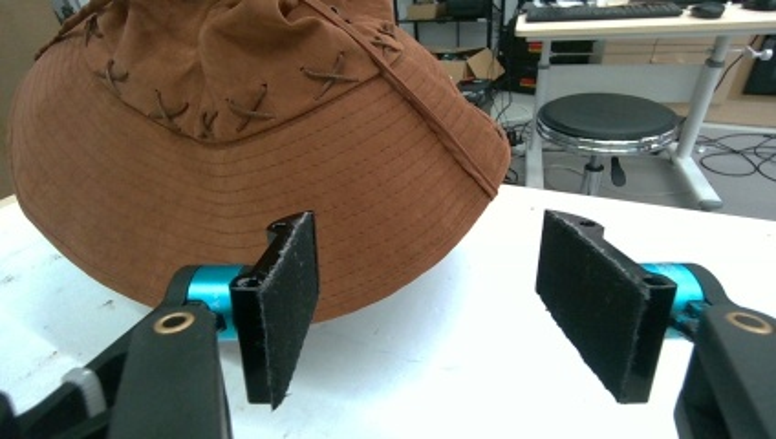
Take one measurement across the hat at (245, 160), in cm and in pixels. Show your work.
True size ≈ 30.5 cm
Edges: (10, 160), (507, 160)
Size in the image = 507 − 10 = 497 px
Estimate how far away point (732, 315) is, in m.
0.063
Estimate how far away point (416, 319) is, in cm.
28.3
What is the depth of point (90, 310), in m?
0.321
